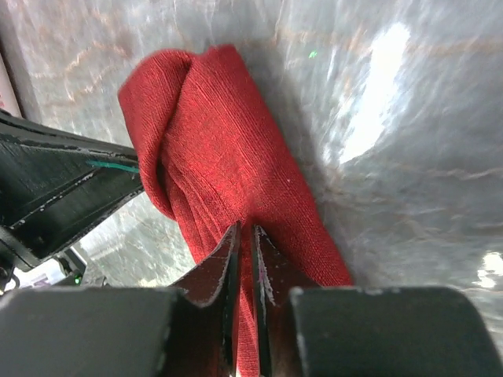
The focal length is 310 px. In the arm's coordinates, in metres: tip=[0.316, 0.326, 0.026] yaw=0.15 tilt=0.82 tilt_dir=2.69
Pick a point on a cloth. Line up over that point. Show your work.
Cloth: at (218, 166)
Where the gripper would land: (246, 232)
Gap right in the picture: about -0.012 m
Gap up in the picture: about 0.032 m
Picture right, in the arm's axes = (cos(yaw), sin(yaw)) = (cos(0.15), sin(0.15)) = (0.989, 0.149)
Picture up, in the arm's axes = (-sin(yaw), cos(yaw)) = (-0.149, 0.989)
Move = gap right * picture right + gap up * picture up = -0.012 * (0.989, 0.149) + 0.032 * (-0.149, 0.989) = (-0.017, 0.030) m
New position = tip + move = (0.316, 0.326) + (-0.017, 0.030) = (0.299, 0.356) m
Distance to move = sqrt((-0.017)^2 + 0.030^2) = 0.034 m
Already lined up (within 0.02 m)? 0.034 >= 0.02, so no
